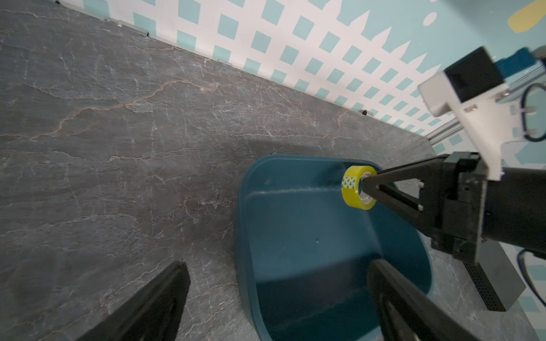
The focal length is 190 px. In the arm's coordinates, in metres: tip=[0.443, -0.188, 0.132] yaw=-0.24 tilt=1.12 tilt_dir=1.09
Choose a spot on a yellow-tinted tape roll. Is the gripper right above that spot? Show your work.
Yellow-tinted tape roll: pixel (355, 172)
Spot straight below the gripper: (220, 288)
Offset right in the image ~ 0.126 m
Offset up in the image ~ 0.111 m
Image right, in the arm's axes = (cos(yaw), sin(yaw)) = (cos(-0.24), sin(-0.24)) = (0.971, -0.238)
Image up, in the arm's axes = (-sin(yaw), cos(yaw)) = (0.238, 0.971)
Move = offset right * image right + offset up * image up = 0.126 * (0.971, -0.238) + 0.111 * (0.238, 0.971) = (0.149, 0.078) m
Target = tip + move = (0.443, -0.188) + (0.149, 0.078) = (0.592, -0.110) m
Distance to move = sqrt(0.149**2 + 0.078**2) = 0.168 m
Lined up (within 0.02 m)? 0.168 >= 0.02, so no
